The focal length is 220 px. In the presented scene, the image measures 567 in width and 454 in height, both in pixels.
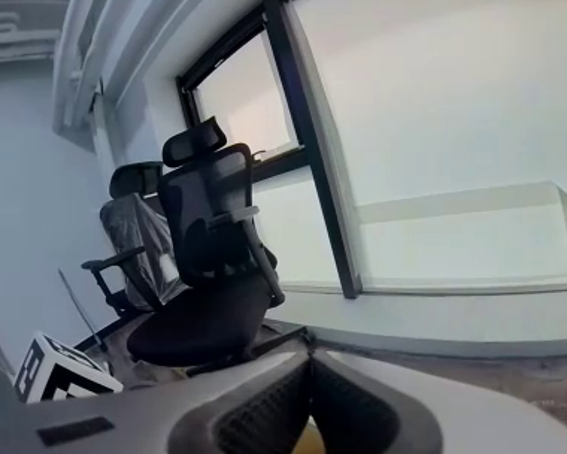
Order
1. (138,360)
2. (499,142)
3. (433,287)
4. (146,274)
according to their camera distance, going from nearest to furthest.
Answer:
(499,142)
(433,287)
(146,274)
(138,360)

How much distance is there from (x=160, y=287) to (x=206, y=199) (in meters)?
0.611

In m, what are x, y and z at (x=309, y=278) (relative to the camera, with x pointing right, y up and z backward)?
(0.173, -0.347, -1.476)

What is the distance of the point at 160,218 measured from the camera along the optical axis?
122.0 centimetres

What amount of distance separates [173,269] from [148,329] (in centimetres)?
59.9

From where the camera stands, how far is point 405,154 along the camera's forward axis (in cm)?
89.9

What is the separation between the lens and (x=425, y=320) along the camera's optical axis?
80.9 centimetres

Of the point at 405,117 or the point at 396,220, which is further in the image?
the point at 396,220

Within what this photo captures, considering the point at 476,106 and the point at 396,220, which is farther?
the point at 396,220

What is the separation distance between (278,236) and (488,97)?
4.469 feet

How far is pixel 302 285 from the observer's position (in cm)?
151.2

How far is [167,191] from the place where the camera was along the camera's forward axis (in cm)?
109.1

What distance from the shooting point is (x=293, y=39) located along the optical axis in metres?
0.954

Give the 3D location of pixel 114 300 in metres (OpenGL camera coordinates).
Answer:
(-1.132, -0.464, -1.277)

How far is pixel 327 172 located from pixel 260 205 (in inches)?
23.66

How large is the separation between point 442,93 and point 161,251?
5.191ft

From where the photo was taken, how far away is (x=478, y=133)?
2.248ft

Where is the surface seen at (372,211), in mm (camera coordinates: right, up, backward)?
(445, 83, -1076)

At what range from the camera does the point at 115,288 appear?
1.992 m

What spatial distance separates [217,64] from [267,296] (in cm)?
143.5

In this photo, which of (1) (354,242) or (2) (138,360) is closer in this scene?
(1) (354,242)

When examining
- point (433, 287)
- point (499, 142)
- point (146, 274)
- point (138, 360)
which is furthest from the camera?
point (138, 360)

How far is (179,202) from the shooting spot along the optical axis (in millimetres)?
1070
